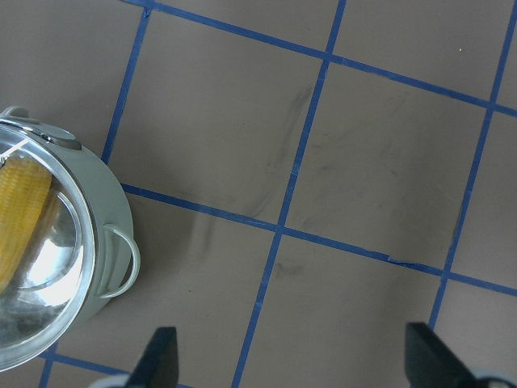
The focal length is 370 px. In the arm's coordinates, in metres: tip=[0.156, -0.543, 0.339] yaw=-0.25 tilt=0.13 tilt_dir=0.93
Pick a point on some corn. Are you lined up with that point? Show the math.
Corn: at (26, 179)
Going straight down, the gripper lands at: (257, 245)
Gap right in the picture ≈ -0.247 m
Gap up in the picture ≈ 0.085 m
Picture right, in the arm's axes = (cos(yaw), sin(yaw)) = (cos(-0.25), sin(-0.25)) = (0.969, -0.247)
Picture up, in the arm's axes = (-sin(yaw), cos(yaw)) = (0.247, 0.969)
Move = gap right * picture right + gap up * picture up = -0.247 * (0.969, -0.247) + 0.085 * (0.247, 0.969) = (-0.218, 0.143) m
New position = tip + move = (0.156, -0.543) + (-0.218, 0.143) = (-0.062, -0.400) m
Distance to move = sqrt((-0.218)^2 + 0.143^2) = 0.261 m
Lined up (within 0.02 m)? 0.261 >= 0.02, so no
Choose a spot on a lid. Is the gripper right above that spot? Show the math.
Lid: at (47, 240)
Going straight down, the gripper lands at: (257, 245)
Gap right in the picture ≈ -0.246 m
Gap up in the picture ≈ 0.017 m
Picture right, in the arm's axes = (cos(yaw), sin(yaw)) = (cos(-0.25), sin(-0.25)) = (0.969, -0.247)
Picture up, in the arm's axes = (-sin(yaw), cos(yaw)) = (0.247, 0.969)
Move = gap right * picture right + gap up * picture up = -0.246 * (0.969, -0.247) + 0.017 * (0.247, 0.969) = (-0.234, 0.077) m
New position = tip + move = (0.156, -0.543) + (-0.234, 0.077) = (-0.078, -0.466) m
Distance to move = sqrt((-0.234)^2 + 0.077^2) = 0.246 m
Lined up (within 0.02 m)? 0.246 >= 0.02, so no
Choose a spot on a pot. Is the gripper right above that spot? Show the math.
Pot: at (47, 290)
Going straight down, the gripper lands at: (257, 245)
Gap right in the picture ≈ -0.241 m
Gap up in the picture ≈ -0.039 m
Picture right, in the arm's axes = (cos(yaw), sin(yaw)) = (cos(-0.25), sin(-0.25)) = (0.969, -0.247)
Picture up, in the arm's axes = (-sin(yaw), cos(yaw)) = (0.247, 0.969)
Move = gap right * picture right + gap up * picture up = -0.241 * (0.969, -0.247) + (-0.039) * (0.247, 0.969) = (-0.243, 0.022) m
New position = tip + move = (0.156, -0.543) + (-0.243, 0.022) = (-0.087, -0.521) m
Distance to move = sqrt((-0.243)^2 + 0.022^2) = 0.244 m
Lined up (within 0.02 m)? 0.244 >= 0.02, so no
